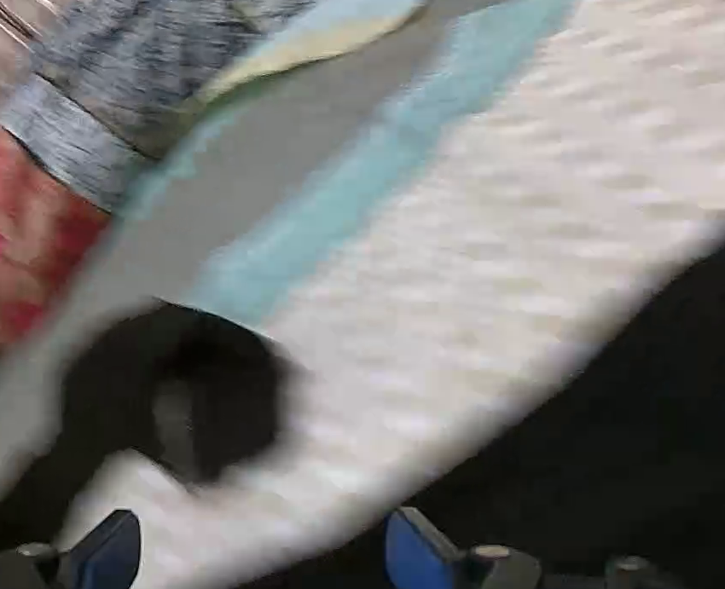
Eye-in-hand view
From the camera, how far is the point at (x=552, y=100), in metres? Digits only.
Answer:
0.366
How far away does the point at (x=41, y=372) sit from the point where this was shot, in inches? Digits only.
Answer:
21.4
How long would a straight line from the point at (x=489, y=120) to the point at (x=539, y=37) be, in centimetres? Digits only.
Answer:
8.6
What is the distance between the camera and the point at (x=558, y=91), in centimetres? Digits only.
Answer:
36.8
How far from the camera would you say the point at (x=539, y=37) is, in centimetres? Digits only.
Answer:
41.1
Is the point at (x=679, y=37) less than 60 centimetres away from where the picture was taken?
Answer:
yes
